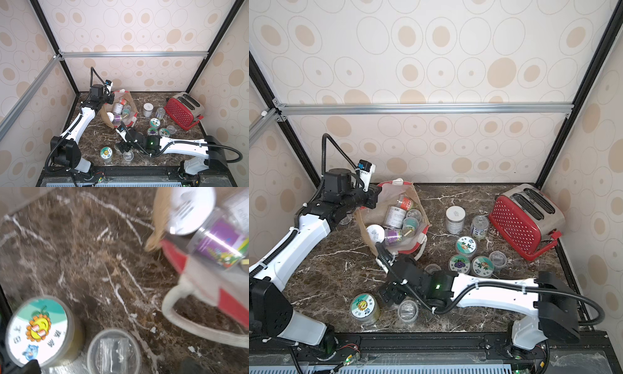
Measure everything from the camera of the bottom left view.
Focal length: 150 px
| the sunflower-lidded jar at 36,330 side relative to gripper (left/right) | left |
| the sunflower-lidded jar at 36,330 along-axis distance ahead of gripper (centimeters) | 8 |
